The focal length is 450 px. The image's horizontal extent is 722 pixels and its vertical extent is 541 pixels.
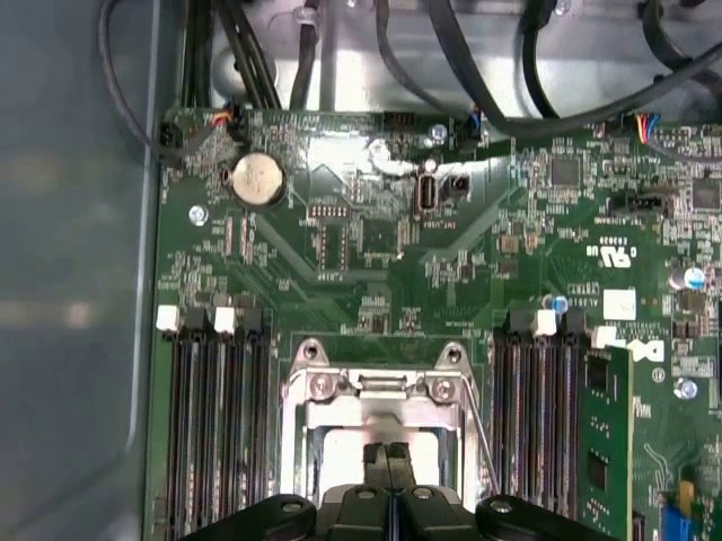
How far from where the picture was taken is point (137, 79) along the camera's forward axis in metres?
0.163

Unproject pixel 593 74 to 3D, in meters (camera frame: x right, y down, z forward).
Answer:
(0.104, -0.089, 0.195)

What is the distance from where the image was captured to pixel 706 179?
180mm

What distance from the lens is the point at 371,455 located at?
0.155 m

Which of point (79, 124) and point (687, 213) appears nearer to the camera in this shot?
point (79, 124)

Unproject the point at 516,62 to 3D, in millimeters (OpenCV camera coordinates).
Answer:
(69, -94, 195)

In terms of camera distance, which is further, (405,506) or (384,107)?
(384,107)

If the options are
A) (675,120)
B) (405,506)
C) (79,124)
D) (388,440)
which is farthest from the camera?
(675,120)

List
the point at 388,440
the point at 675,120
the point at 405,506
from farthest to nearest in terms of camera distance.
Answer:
the point at 675,120 > the point at 388,440 > the point at 405,506

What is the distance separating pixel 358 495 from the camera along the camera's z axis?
10.8 centimetres

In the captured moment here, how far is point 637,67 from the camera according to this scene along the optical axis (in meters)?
0.196

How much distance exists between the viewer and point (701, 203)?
0.180m

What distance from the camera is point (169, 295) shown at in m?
0.176

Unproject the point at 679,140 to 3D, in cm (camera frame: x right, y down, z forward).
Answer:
(13.1, -5.6, 18.1)

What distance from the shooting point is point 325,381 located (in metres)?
0.169

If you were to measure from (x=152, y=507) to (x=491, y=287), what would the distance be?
157 mm

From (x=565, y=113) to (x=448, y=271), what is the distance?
0.295 ft

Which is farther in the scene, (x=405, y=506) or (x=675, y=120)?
(x=675, y=120)

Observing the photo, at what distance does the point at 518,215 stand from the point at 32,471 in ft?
0.586

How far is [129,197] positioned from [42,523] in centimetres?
10.4

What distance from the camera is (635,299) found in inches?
7.00

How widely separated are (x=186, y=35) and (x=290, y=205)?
9.3 cm

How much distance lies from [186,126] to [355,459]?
0.474ft
